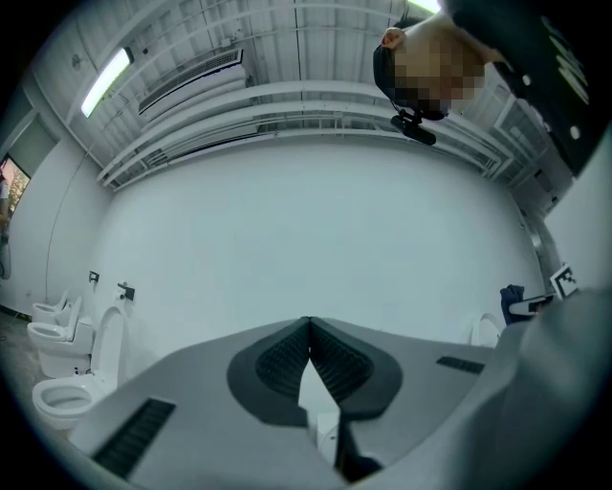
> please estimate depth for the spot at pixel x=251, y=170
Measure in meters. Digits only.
1.012
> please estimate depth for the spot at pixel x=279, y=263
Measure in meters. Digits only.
0.710
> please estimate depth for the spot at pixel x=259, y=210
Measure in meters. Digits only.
0.851
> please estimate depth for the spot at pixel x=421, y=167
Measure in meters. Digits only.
0.985
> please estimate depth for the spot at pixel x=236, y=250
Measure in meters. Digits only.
0.752
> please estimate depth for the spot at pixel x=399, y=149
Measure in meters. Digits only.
1.082
